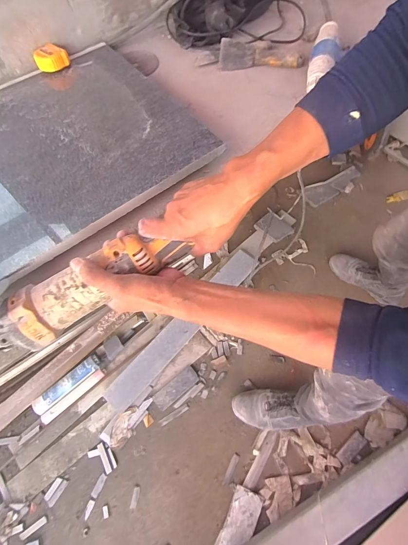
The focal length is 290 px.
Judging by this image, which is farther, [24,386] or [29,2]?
[24,386]

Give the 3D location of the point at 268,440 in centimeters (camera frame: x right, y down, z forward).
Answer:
(22.2, 57.7, 98.2)

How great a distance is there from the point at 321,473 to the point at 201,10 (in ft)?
4.398

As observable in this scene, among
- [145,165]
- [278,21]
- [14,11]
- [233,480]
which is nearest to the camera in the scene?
[145,165]

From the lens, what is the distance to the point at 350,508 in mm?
839

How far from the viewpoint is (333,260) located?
1.209 m

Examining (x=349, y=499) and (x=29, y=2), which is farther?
(x=349, y=499)

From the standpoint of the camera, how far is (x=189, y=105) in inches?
22.59

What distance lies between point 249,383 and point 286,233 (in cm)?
68.3

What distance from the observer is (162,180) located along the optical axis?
439 mm

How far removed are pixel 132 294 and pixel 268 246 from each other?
105.1 cm

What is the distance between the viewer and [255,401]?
0.958m

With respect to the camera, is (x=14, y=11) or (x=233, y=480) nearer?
(x=14, y=11)

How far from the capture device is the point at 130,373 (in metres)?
1.039

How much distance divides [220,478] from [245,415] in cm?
22.1

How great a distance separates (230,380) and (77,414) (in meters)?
0.569

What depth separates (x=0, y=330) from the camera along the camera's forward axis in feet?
1.104

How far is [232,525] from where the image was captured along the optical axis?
34.47 inches

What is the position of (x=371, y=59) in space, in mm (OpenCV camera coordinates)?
(162, -205, 276)

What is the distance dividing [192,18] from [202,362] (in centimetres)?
103.1

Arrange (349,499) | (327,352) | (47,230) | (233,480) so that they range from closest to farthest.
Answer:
(327,352) < (47,230) < (349,499) < (233,480)

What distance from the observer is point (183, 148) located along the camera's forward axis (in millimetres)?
467

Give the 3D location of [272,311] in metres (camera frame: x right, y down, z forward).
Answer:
(0.078, 0.044, 0.325)
